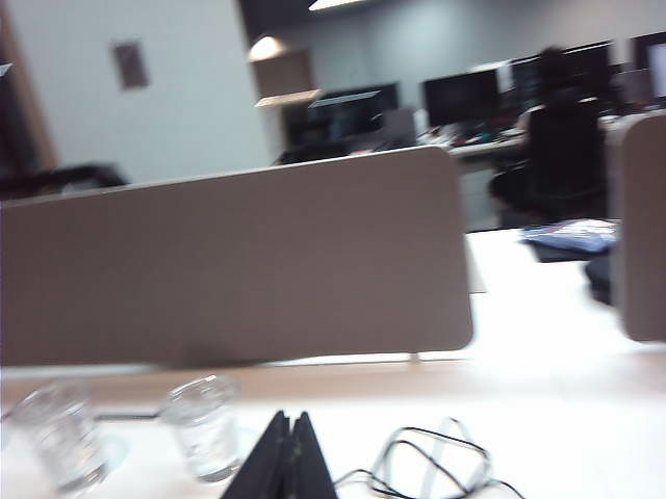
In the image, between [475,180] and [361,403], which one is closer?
[361,403]

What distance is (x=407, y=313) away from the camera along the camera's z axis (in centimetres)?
73.9

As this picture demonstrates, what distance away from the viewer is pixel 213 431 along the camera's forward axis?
55.1 cm

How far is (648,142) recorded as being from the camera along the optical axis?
59.9 cm

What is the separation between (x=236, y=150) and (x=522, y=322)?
1.981m

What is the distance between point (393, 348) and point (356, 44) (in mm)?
3929

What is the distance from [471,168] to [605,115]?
92.0cm

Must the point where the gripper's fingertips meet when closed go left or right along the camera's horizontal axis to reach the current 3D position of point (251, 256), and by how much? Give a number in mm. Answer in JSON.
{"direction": "left", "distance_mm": 130}

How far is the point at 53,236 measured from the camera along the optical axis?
80.2cm

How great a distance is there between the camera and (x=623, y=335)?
0.755 metres

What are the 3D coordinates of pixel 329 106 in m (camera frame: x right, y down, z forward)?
(-0.072, -1.067, 3.568)

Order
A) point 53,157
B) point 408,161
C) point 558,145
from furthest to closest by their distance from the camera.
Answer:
1. point 558,145
2. point 53,157
3. point 408,161

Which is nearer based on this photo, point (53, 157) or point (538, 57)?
point (53, 157)

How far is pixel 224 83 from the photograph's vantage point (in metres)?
2.414

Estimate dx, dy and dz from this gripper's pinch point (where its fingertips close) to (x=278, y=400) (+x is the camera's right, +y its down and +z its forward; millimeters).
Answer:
(-84, 198, 633)

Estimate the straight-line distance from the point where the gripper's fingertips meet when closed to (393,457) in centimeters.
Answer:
53.1

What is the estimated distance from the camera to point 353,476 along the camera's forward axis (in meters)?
0.555

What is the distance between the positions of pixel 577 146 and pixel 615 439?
2.669 metres

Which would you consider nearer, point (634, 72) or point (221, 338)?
point (221, 338)

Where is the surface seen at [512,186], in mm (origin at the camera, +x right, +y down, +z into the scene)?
(1166, -413, 3188)

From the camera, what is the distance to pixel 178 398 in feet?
1.895

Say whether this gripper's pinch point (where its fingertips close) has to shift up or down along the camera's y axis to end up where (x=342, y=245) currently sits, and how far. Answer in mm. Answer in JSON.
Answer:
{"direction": "up", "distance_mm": 40}

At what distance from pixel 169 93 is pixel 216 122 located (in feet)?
0.877

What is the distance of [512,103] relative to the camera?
3810 mm

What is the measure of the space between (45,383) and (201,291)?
39.3 centimetres

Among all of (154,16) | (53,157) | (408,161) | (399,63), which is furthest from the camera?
(399,63)

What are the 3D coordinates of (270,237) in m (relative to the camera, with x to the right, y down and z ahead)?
(-0.107, -0.016, 0.734)
